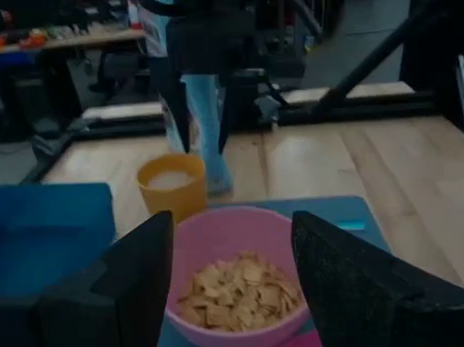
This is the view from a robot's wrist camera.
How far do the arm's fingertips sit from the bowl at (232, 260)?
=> The gap is 280 millimeters.
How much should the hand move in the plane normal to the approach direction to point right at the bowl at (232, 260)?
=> It's 16 millimeters right and 164 millimeters down in the gripper's frame.
